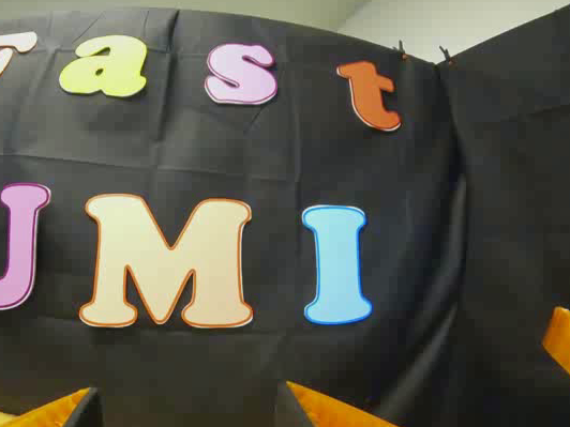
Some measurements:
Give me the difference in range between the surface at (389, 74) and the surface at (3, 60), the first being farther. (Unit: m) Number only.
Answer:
0.337
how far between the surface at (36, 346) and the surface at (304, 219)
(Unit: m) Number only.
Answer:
0.647
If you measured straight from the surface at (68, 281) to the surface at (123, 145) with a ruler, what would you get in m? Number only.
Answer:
0.337
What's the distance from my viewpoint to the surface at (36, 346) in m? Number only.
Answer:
0.512
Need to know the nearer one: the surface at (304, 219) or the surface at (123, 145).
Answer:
surface at (123, 145)
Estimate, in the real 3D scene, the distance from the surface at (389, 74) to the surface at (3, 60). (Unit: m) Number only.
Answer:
1.024
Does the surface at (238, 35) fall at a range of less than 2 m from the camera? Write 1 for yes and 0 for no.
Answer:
1
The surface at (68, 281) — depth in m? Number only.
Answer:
0.552
